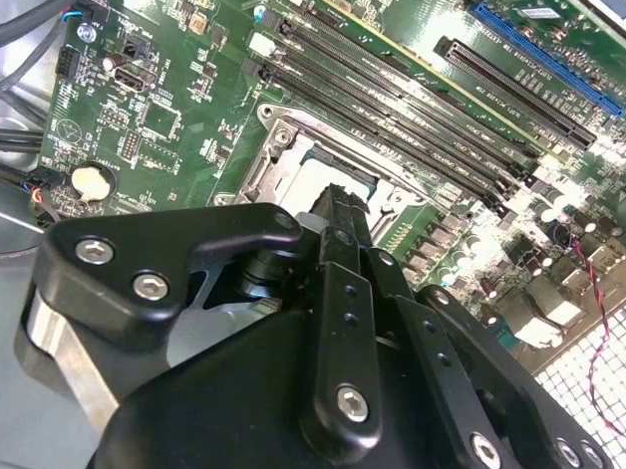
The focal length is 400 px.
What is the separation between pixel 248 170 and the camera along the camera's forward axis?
8.19 inches

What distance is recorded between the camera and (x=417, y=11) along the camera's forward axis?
0.566ft

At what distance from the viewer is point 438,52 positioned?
0.181 meters

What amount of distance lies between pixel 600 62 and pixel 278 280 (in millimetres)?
137

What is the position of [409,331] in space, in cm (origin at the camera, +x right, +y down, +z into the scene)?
(2.1, 2.2, 8.8)

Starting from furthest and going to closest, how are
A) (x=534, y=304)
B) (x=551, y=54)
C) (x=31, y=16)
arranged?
(x=534, y=304) > (x=551, y=54) > (x=31, y=16)

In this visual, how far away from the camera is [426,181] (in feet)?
0.700

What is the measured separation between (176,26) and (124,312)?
158 millimetres

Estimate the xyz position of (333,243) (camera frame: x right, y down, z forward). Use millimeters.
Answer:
(6, 3, 115)

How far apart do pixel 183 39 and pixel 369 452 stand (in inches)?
7.21

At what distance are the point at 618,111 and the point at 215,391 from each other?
217 millimetres

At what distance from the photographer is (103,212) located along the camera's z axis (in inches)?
8.84

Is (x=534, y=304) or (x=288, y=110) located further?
(x=534, y=304)

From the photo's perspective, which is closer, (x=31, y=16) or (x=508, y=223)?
(x=31, y=16)

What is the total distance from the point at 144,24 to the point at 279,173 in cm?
9.1

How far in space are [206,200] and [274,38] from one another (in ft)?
0.310

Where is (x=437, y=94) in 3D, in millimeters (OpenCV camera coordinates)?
(59, -67, 188)

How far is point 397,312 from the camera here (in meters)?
0.096

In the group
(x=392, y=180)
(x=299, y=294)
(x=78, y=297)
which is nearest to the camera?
(x=78, y=297)

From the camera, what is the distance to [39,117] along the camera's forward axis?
0.209 meters

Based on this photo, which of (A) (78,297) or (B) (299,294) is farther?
(B) (299,294)

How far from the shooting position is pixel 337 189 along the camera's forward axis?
15.5 cm

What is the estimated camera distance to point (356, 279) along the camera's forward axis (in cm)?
9.7
